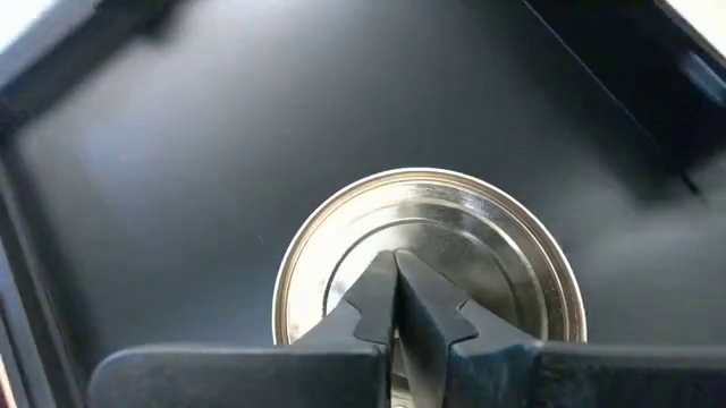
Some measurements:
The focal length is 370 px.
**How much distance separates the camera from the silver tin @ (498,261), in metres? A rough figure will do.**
0.12

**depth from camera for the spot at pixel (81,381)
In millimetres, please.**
169

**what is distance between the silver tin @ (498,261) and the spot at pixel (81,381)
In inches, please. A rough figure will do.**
8

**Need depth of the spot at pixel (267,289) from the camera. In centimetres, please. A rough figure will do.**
15

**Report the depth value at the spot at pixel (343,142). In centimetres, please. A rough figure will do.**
14

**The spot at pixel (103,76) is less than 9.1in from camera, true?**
yes

